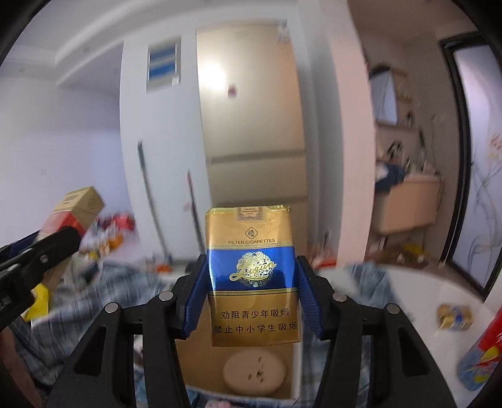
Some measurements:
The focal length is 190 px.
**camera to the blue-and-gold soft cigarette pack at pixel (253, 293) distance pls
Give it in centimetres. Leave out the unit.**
10.0

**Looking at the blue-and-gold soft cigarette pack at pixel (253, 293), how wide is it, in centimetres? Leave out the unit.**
4.9

